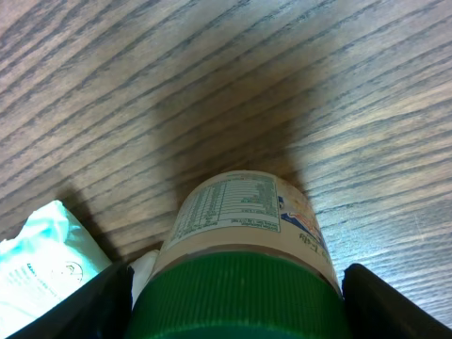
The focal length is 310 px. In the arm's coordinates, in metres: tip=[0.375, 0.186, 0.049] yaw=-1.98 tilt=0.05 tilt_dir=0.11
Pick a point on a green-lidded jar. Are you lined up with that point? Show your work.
Green-lidded jar: at (242, 283)
Spot straight below the gripper: (248, 197)
Offset right in the picture ≈ 0.000 m
Offset up in the picture ≈ 0.015 m (as if seen from straight overhead; perspective puts the point's pixel below the landing spot)
Picture right, in the arm's axes = (cos(yaw), sin(yaw)) = (cos(-1.98), sin(-1.98)) = (-0.398, -0.917)
Picture up, in the arm's axes = (-sin(yaw), cos(yaw)) = (0.917, -0.398)
Move = offset right * picture right + offset up * picture up = 0.000 * (-0.398, -0.917) + 0.015 * (0.917, -0.398) = (0.014, -0.006) m
Target = tip + move = (0.375, 0.186) + (0.014, -0.006) = (0.389, 0.180) m
Distance to move = sqrt(0.014^2 + (-0.006)^2) = 0.015 m
Lined up (within 0.02 m)? 0.015 < 0.02, so yes
